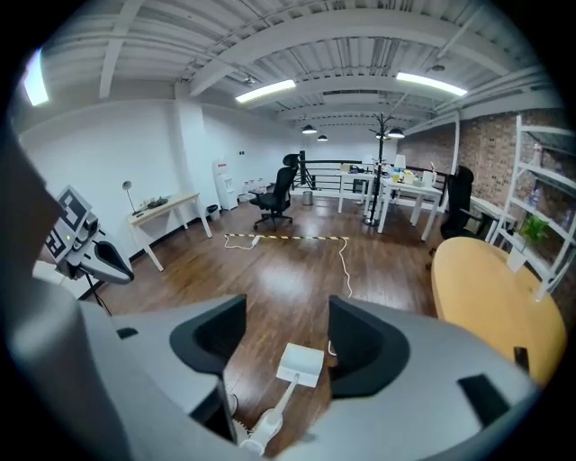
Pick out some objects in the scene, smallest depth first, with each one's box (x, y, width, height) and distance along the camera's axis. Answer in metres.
black office chair: [249, 154, 50, 76], 1.847 m
white desk: [338, 172, 36, 43], 2.000 m
black coat rack: [364, 113, 30, 114], 2.048 m
black trash bin: [206, 204, 14, 17], 2.482 m
white water dispenser: [213, 158, 25, 52], 2.731 m
gray trash can: [302, 191, 11, 14], 2.780 m

